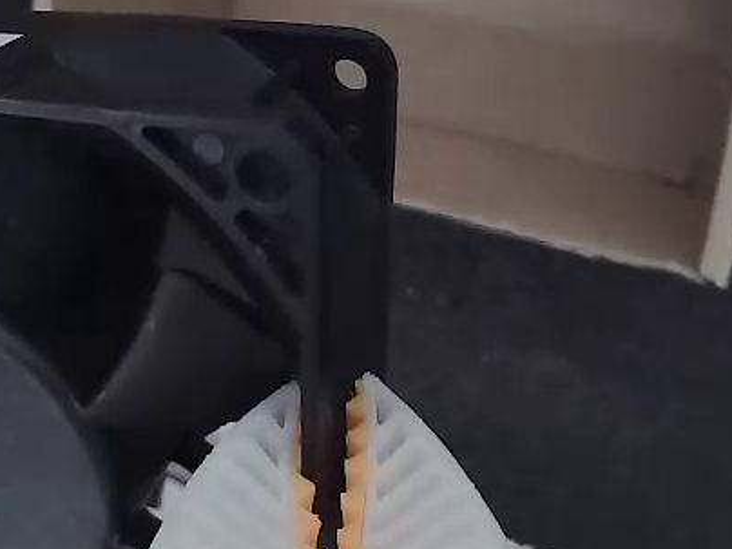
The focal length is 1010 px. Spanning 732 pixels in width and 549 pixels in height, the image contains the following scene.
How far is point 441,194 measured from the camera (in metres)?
0.22

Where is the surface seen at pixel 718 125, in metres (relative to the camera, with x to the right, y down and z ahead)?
(0.099, -0.041, 0.261)

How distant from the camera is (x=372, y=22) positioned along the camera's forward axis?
0.30 m

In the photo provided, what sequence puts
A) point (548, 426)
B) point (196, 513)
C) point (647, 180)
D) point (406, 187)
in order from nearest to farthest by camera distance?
point (196, 513) < point (406, 187) < point (647, 180) < point (548, 426)

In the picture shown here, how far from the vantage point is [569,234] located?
8.05 inches

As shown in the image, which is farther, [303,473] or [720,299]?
[720,299]

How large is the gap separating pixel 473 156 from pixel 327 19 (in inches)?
2.94

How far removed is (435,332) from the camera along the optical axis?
31.5cm

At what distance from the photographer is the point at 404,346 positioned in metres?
0.32

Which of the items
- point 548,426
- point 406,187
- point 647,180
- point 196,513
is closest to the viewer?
point 196,513

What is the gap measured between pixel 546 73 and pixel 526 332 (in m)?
0.08

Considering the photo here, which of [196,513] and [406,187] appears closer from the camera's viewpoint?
[196,513]

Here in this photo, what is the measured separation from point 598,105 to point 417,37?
0.06m

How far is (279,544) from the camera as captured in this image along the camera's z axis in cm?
12.0

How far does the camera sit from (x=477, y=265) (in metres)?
0.30

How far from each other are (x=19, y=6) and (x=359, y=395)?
28.2 centimetres

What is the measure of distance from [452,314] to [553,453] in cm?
5.6

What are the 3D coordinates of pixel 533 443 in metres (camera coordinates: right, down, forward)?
(0.053, 0.054, 0.310)

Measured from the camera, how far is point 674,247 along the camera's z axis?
0.20m

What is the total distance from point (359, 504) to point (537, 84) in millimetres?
183

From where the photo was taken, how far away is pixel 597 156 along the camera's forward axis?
27.7cm

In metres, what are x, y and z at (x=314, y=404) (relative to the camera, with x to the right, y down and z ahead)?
(-0.007, 0.017, 0.127)

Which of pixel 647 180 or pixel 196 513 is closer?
pixel 196 513
